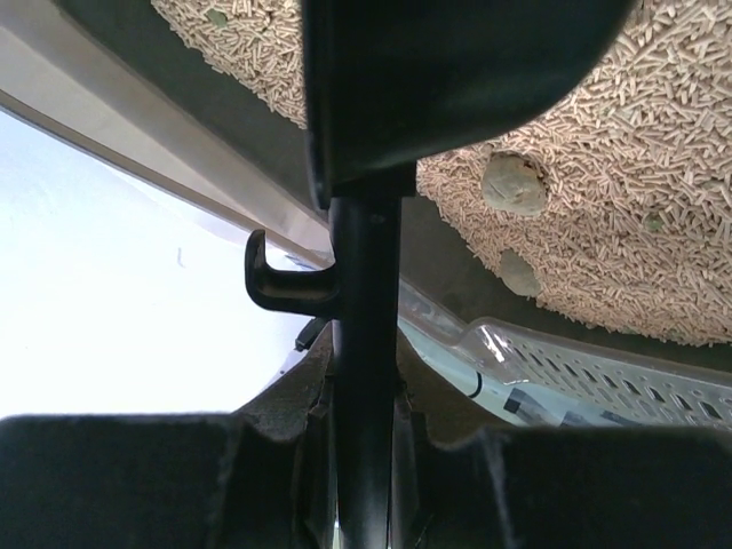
[request] Which one is deeper in the image, point 585,136 or the black scoop at pixel 366,331?
[reply] Point 585,136.
[request] I want to know how far point 208,267 is from point 374,199.
[reply] Approximately 78.3 centimeters.
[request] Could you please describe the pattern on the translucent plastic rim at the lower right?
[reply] Rows of slanted slots
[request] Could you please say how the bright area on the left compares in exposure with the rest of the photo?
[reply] The area on the left is very bright and washed out, while the rest is darker.
[request] How far from point 585,136 is the black scoop at pixel 366,331?
[reply] Approximately 13.9 centimeters.
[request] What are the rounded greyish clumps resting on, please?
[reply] Beige pellets
